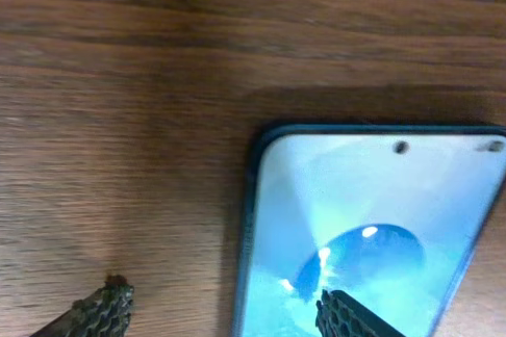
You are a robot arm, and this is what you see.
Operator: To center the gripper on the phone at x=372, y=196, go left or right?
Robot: Right for the phone.
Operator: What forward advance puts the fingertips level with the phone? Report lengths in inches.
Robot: Approx. 0.3 inches.
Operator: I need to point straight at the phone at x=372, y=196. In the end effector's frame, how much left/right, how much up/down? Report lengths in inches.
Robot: The gripper should go 1.5 inches to the right and 1.2 inches up.
